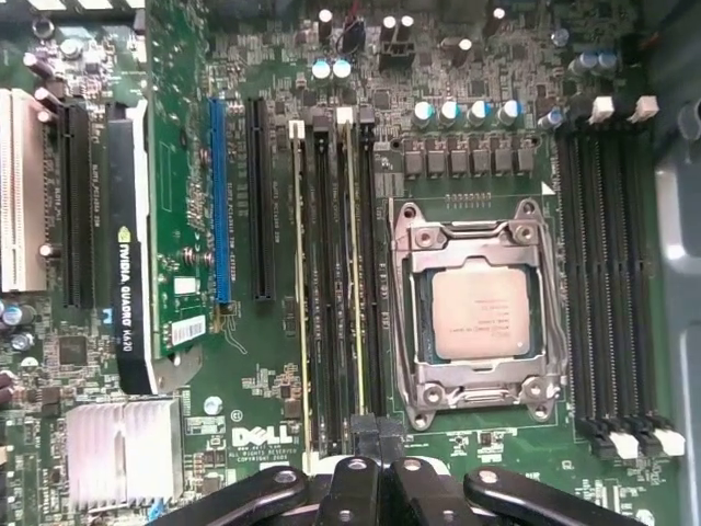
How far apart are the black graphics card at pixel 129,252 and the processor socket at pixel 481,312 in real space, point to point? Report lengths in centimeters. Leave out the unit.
14.2
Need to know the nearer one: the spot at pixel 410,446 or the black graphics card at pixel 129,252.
black graphics card at pixel 129,252
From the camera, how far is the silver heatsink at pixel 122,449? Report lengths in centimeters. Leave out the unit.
18.2
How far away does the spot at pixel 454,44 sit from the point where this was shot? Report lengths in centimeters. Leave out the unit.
20.1
